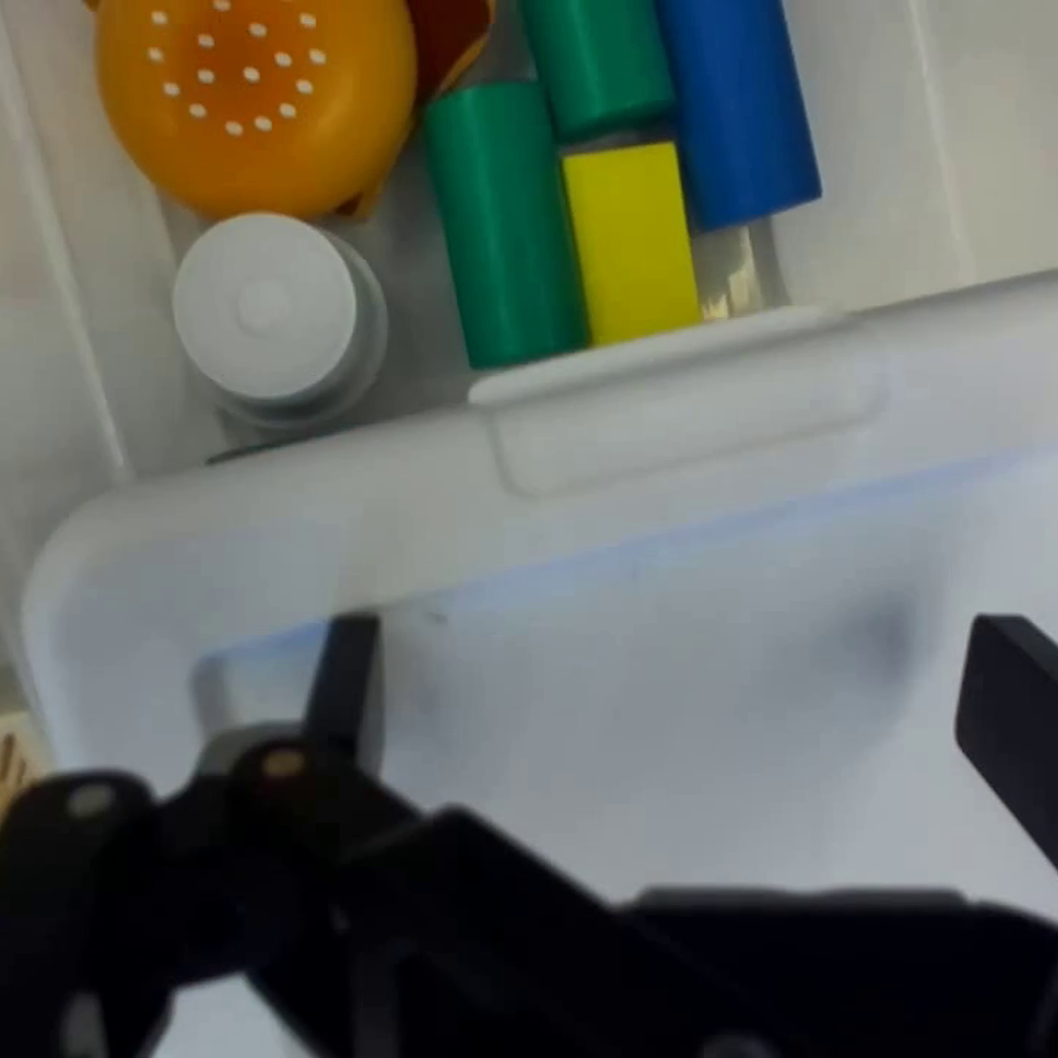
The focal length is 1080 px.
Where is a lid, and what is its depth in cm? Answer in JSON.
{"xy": [263, 281], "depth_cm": 20.3}
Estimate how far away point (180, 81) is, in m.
0.21
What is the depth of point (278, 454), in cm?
15.5
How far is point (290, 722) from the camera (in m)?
0.16
